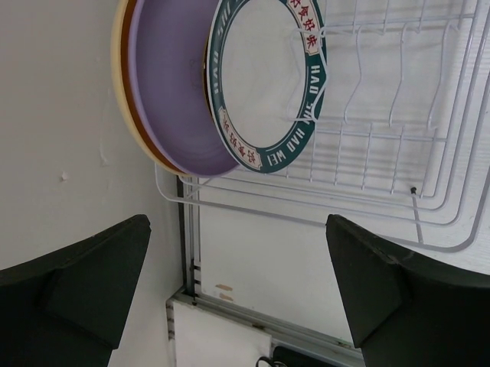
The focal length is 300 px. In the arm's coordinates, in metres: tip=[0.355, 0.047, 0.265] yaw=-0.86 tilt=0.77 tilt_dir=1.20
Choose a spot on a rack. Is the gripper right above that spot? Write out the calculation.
Rack: pixel (396, 153)
Where the gripper would land: (326, 157)
Gap right in the image ≈ 0.077 m
Gap up in the image ≈ 0.009 m
Image right, in the arm's axes = (cos(yaw), sin(yaw)) = (cos(-0.86), sin(-0.86)) = (0.652, -0.758)
Image up, in the arm's axes = (-sin(yaw), cos(yaw)) = (0.758, 0.652)
Move = gap right × image right + gap up × image up = 0.077 × (0.652, -0.758) + 0.009 × (0.758, 0.652) = (0.057, -0.052) m
Target = tip + move = (0.355, 0.047) + (0.057, -0.052) = (0.412, -0.005) m
Length of the move = √(0.057² + (-0.052)²) = 0.077 m
Lined up (within 0.02 m)? 0.077 ≥ 0.02, so no
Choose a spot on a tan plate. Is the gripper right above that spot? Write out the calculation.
Tan plate: pixel (125, 11)
Where the gripper would land: (326, 157)
Gap right in the image ≈ -0.108 m
Gap up in the image ≈ 0.123 m
Image right, in the arm's axes = (cos(yaw), sin(yaw)) = (cos(-0.86), sin(-0.86)) = (0.652, -0.758)
Image up, in the arm's axes = (-sin(yaw), cos(yaw)) = (0.758, 0.652)
Move = gap right × image right + gap up × image up = -0.108 × (0.652, -0.758) + 0.123 × (0.758, 0.652) = (0.023, 0.162) m
Target = tip + move = (0.355, 0.047) + (0.023, 0.162) = (0.378, 0.209) m
Length of the move = √(0.023² + 0.162²) = 0.164 m
Lined up (within 0.02 m)? 0.164 ≥ 0.02, so no
